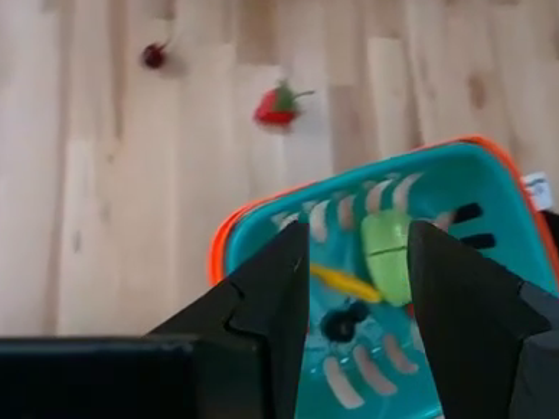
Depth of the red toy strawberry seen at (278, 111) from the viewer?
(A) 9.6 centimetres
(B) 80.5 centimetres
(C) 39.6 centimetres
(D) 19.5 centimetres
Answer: (C)
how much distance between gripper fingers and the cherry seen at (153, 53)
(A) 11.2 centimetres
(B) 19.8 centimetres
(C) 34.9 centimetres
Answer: (C)
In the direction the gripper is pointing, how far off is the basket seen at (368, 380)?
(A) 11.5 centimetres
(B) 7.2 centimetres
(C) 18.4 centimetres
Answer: (C)
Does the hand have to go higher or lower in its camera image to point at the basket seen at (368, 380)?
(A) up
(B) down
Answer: (B)
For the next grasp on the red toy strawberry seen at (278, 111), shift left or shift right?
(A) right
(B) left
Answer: (B)
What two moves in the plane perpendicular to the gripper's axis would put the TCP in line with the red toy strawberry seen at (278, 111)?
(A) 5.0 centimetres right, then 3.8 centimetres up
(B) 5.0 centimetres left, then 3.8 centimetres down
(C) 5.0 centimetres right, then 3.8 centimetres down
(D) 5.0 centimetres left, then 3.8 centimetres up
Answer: (B)
